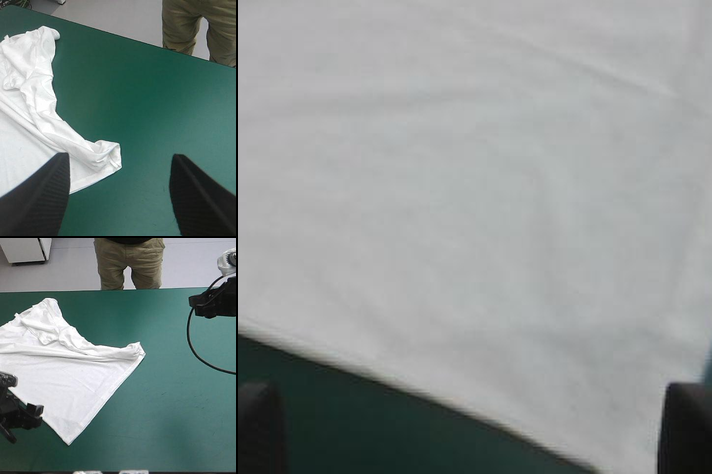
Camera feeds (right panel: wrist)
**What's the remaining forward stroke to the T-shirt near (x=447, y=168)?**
Approx. 182 mm.

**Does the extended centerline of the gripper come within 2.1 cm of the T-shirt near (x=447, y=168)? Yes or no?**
Yes.

